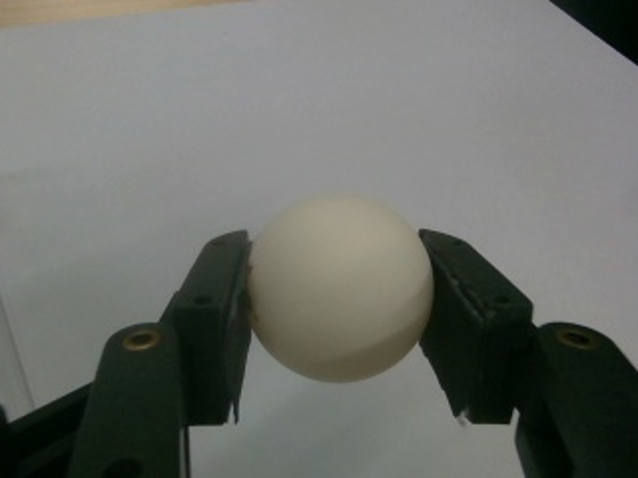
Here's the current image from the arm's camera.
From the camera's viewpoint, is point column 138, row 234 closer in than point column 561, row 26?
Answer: yes
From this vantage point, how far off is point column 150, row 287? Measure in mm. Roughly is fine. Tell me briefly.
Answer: 195 mm from the camera.
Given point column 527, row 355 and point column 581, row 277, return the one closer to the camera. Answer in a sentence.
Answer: Point column 527, row 355 is closer to the camera.
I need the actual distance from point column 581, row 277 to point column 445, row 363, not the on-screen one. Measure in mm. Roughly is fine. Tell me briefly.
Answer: Best guess: 242 mm.
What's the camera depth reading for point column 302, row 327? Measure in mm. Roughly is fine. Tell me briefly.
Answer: Close to 76 mm.
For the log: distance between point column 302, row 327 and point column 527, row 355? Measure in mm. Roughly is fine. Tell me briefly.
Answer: roughly 35 mm
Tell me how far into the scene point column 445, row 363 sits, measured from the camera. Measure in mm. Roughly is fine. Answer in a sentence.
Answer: It's 75 mm away.
